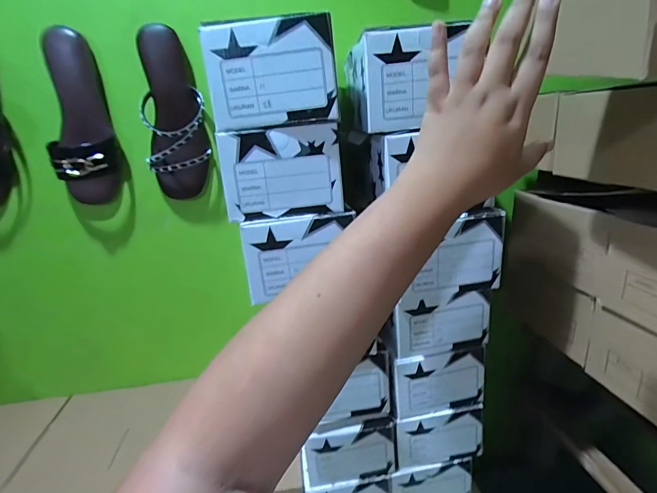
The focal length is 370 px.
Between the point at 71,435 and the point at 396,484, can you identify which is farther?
the point at 71,435

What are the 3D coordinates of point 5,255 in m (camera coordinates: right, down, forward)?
(-0.533, 0.015, 0.609)

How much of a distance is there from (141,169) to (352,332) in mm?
536

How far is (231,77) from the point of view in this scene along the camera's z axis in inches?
13.46

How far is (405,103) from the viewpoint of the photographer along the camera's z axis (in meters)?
0.36

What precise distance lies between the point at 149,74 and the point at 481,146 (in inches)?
19.57

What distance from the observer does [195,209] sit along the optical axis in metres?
0.65

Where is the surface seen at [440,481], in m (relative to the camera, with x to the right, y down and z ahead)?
(0.163, 0.341, 0.537)

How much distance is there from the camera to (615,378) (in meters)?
0.46

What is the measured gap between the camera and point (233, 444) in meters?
0.20

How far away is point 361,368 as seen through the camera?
0.46m

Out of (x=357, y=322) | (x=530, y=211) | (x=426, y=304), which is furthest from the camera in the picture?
(x=530, y=211)

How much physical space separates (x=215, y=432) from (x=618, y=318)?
0.48 metres

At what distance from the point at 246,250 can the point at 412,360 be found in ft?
0.81

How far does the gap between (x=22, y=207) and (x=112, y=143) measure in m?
0.18

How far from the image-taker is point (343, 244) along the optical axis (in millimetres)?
237

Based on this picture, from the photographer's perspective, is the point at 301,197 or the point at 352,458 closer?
the point at 301,197

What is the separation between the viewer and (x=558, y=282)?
54.2 centimetres

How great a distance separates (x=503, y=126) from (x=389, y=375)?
0.33 metres

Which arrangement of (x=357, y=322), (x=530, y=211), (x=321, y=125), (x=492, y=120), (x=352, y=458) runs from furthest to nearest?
(x=530, y=211)
(x=352, y=458)
(x=321, y=125)
(x=492, y=120)
(x=357, y=322)

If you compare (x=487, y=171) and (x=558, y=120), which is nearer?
(x=487, y=171)

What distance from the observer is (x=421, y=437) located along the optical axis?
503 millimetres

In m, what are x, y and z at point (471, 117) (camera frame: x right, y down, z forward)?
(0.096, -0.086, 0.246)
